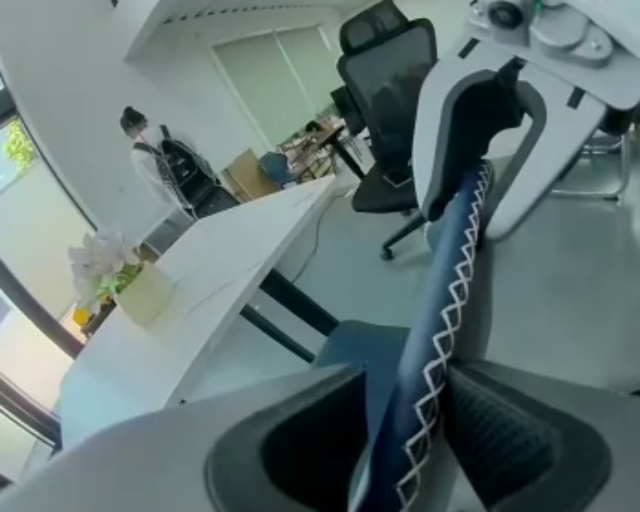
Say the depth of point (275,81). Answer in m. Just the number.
4.22
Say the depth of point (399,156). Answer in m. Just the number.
1.31
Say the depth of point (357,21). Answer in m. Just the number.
1.07
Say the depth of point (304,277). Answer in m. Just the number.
1.90
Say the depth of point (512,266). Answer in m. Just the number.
0.98
